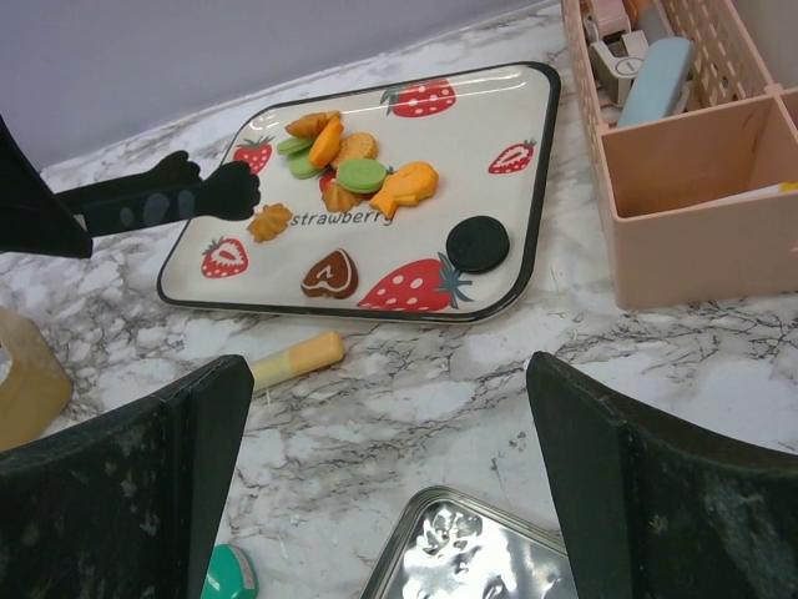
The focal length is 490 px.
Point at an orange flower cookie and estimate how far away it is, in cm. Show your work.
Location: (268, 224)
Endpoints: (255, 240), (284, 206)
Size in the image = sqrt((284 - 255)^2 + (240 - 206)^2) = 45 px
Actual size: about 4.3 cm
Depth = focal length * actual size / size in the image = 490 * 4.3 / 45 = 46.8 cm
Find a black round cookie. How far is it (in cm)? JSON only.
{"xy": [476, 243], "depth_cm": 35.1}
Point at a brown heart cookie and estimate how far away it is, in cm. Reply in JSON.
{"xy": [331, 273], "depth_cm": 39.2}
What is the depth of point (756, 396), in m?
0.25
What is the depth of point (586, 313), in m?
0.31
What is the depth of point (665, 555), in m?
0.07
